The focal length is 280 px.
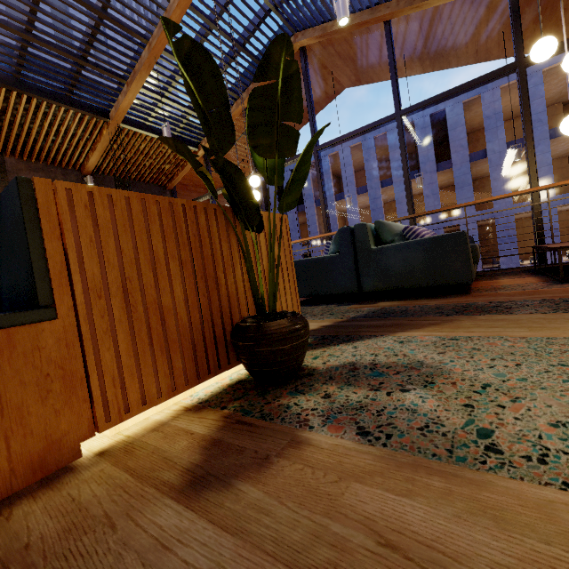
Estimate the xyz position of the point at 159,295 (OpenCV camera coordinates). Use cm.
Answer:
(-46, 4, 106)

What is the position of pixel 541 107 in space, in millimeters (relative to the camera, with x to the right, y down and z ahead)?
(15309, -10550, 16922)

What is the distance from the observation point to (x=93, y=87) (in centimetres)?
630

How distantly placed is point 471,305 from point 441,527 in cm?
204

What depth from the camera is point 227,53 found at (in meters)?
6.75

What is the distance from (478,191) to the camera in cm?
2470

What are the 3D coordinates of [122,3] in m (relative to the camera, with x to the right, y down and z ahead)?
(-2.90, -5.03, 5.08)

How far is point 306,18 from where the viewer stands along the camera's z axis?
632 centimetres

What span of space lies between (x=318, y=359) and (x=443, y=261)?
196cm

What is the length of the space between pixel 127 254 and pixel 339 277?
2615mm

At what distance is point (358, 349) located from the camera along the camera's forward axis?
1.44 m

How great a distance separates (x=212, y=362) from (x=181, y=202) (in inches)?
26.9

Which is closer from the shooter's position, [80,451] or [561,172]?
[80,451]

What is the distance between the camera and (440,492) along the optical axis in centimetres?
52

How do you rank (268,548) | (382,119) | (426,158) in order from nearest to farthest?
(268,548) → (382,119) → (426,158)

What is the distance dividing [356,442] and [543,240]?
20.1ft

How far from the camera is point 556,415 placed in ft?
2.27

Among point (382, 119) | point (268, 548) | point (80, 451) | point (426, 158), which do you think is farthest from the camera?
point (426, 158)

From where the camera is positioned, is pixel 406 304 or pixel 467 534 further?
pixel 406 304

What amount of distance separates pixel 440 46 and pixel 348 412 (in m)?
9.44

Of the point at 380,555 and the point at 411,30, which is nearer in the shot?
the point at 380,555

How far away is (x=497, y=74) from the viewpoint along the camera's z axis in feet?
16.4

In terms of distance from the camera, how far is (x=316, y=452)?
2.24 feet
